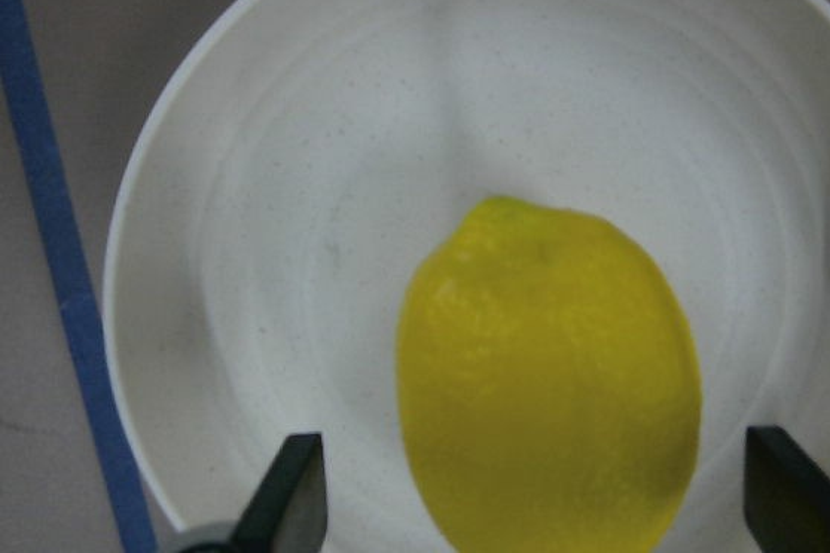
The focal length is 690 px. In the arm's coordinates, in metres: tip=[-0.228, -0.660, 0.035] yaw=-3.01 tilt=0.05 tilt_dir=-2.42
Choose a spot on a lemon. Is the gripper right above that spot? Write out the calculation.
Lemon: pixel (551, 381)
Spot straight below the gripper: (529, 445)
Gap right in the image ≈ 0.001 m
Gap up in the image ≈ 0.025 m
Image right, in the arm's axes = (cos(yaw), sin(yaw)) = (cos(-3.01), sin(-3.01)) = (-0.991, -0.131)
Image up, in the arm's axes = (-sin(yaw), cos(yaw)) = (0.131, -0.991)
Move = gap right × image right + gap up × image up = 0.001 × (-0.991, -0.131) + 0.025 × (0.131, -0.991) = (0.002, -0.025) m
Target = tip + move = (-0.228, -0.660) + (0.002, -0.025) = (-0.226, -0.685) m
Length of the move = √(0.002² + (-0.025)²) = 0.025 m
Lined up (within 0.02 m)? 0.025 ≥ 0.02, so no
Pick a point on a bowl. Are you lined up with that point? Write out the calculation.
Bowl: pixel (583, 48)
Spot straight below the gripper: (529, 445)
Gap right in the image ≈ 0.017 m
Gap up in the image ≈ 0.093 m
Image right, in the arm's axes = (cos(yaw), sin(yaw)) = (cos(-3.01), sin(-3.01)) = (-0.991, -0.131)
Image up, in the arm's axes = (-sin(yaw), cos(yaw)) = (0.131, -0.991)
Move = gap right × image right + gap up × image up = 0.017 × (-0.991, -0.131) + 0.093 × (0.131, -0.991) = (-0.005, -0.094) m
Target = tip + move = (-0.228, -0.660) + (-0.005, -0.094) = (-0.233, -0.754) m
Length of the move = √((-0.005)² + (-0.094)²) = 0.094 m
Lined up (within 0.02 m)? 0.094 ≥ 0.02, so no
